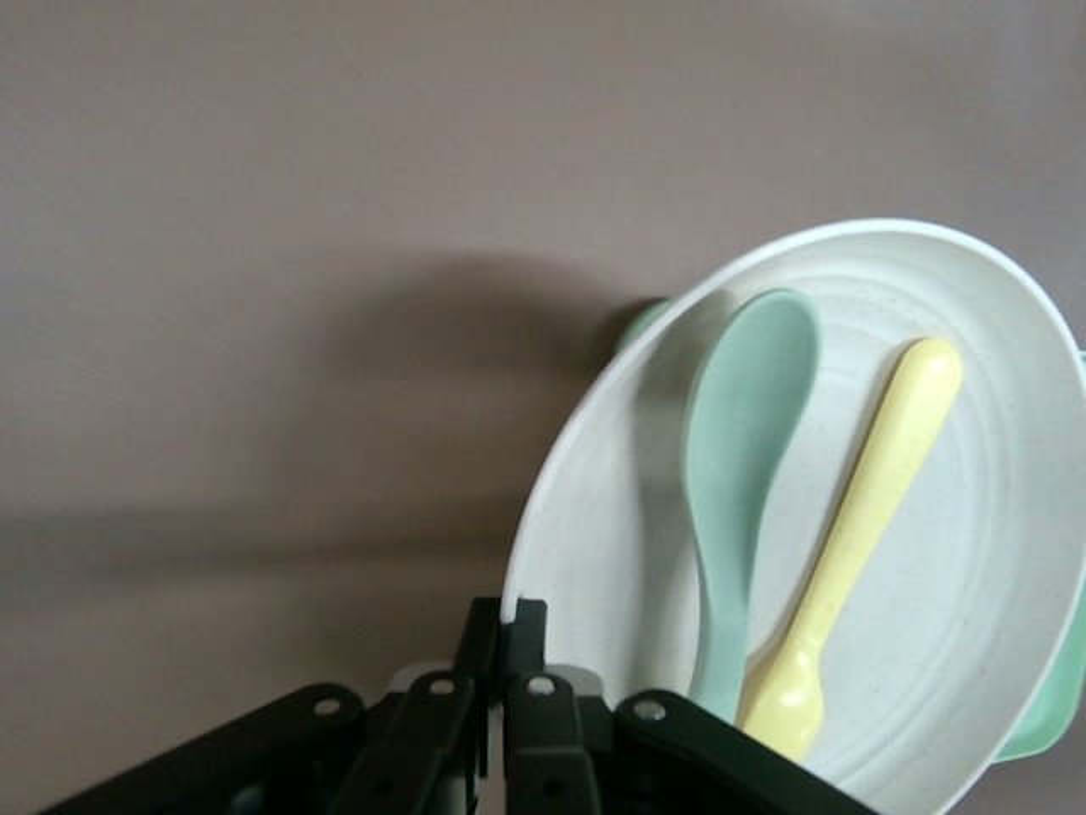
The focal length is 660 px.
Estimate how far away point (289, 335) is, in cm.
23.3
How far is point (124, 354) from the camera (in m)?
0.216
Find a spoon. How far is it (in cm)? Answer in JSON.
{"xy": [786, 708], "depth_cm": 19.1}
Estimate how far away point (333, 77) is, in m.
0.225
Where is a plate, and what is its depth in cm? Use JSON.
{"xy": [940, 652], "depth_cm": 21.3}
